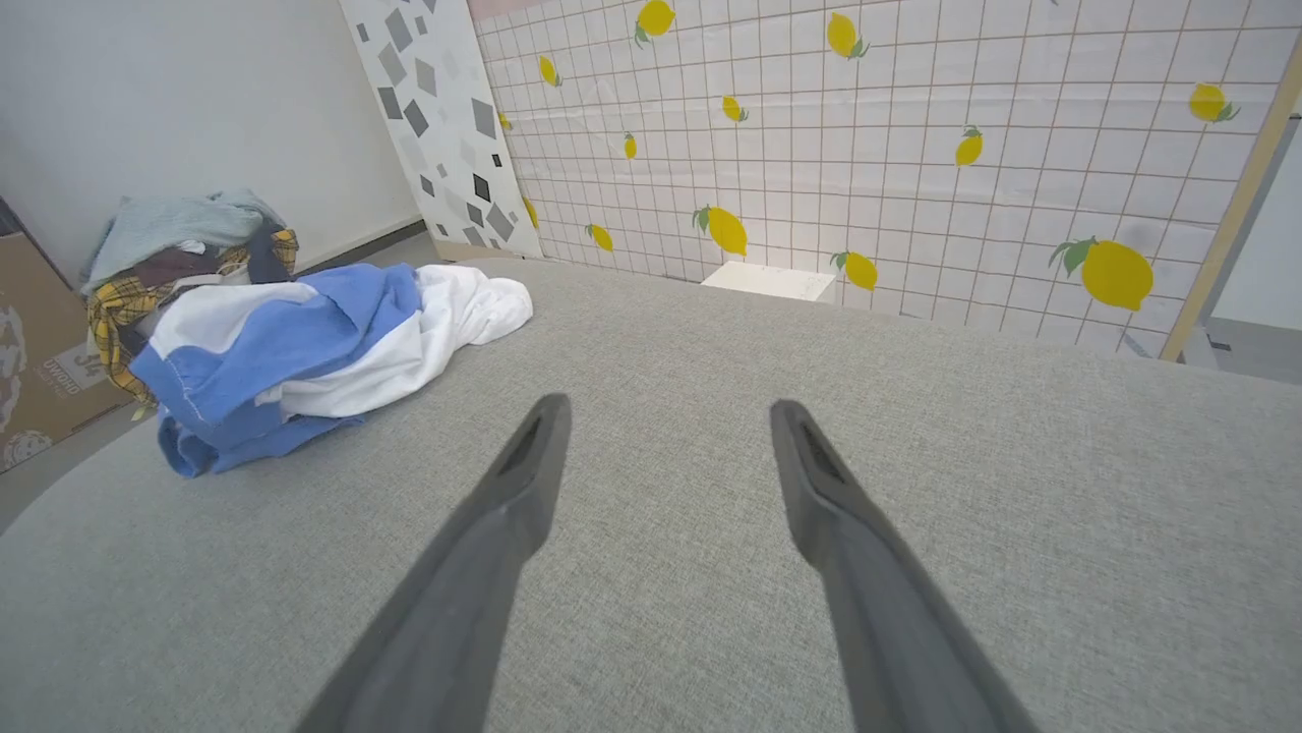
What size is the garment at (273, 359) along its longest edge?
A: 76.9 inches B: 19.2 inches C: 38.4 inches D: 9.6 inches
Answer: D
